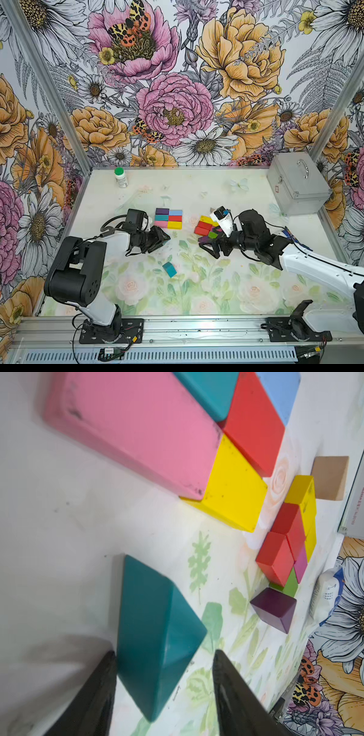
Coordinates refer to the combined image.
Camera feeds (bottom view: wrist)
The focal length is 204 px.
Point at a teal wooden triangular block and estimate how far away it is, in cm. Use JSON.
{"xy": [155, 633], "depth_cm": 7.6}
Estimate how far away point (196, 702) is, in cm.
17.0
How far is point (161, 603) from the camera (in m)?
0.074
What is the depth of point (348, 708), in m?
0.603
